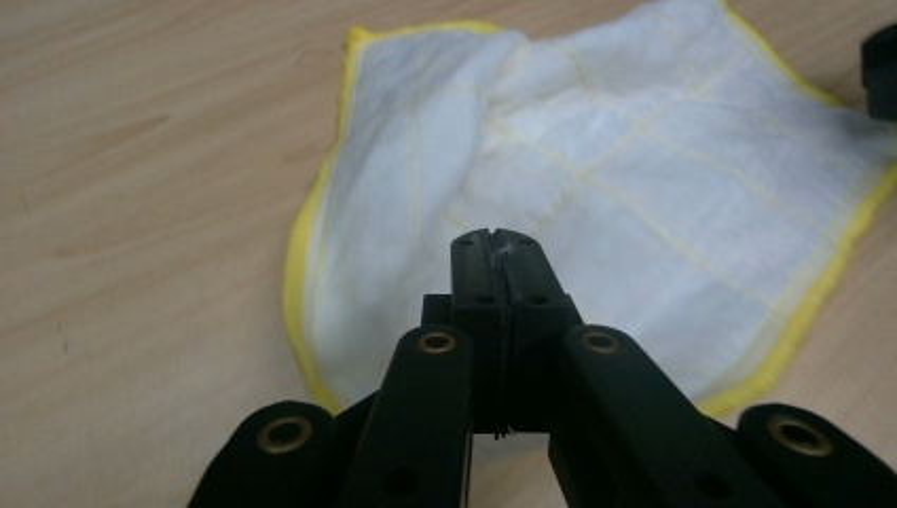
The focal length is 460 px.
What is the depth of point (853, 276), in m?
0.17
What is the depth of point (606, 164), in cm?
18.5
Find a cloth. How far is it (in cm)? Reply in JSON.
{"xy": [631, 140], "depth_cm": 19.2}
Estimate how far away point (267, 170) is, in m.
0.19
